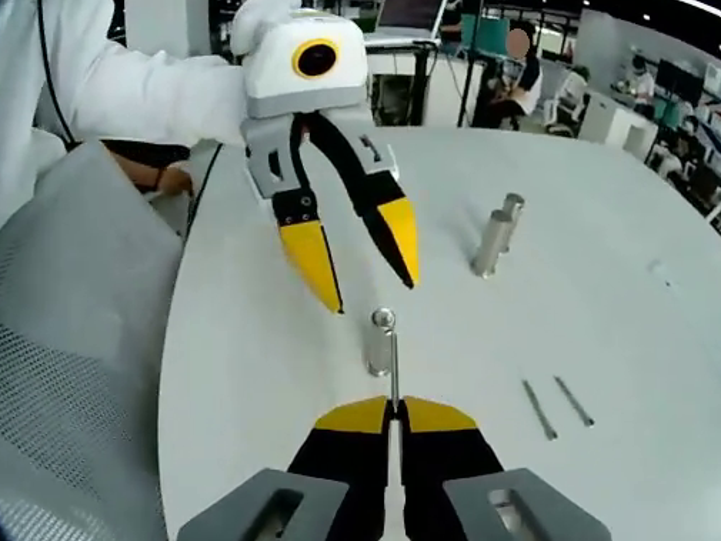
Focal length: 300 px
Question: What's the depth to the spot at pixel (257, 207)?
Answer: around 347 millimeters

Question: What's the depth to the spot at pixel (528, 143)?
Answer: around 543 millimeters

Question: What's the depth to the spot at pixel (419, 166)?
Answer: around 425 millimeters

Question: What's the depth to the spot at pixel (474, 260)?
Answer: around 285 millimeters

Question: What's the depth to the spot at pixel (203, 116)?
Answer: around 218 millimeters

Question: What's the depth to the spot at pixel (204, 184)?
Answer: around 388 millimeters

